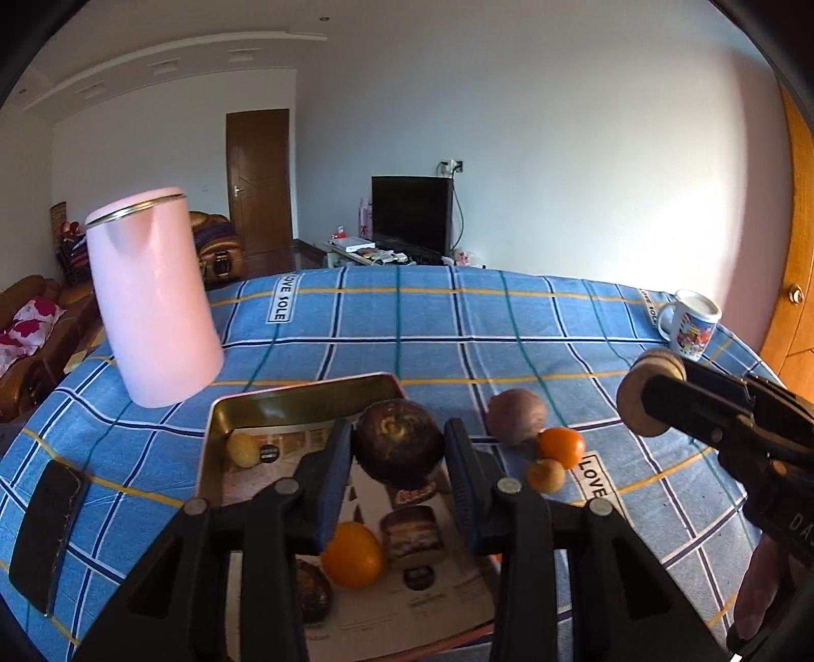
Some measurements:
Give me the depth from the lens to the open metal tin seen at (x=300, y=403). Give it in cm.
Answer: 24.1 centimeters
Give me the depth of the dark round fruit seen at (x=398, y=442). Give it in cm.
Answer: 11.3 centimeters
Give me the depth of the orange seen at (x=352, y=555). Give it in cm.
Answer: 13.4 centimeters
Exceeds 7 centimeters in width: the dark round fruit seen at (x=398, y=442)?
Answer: no
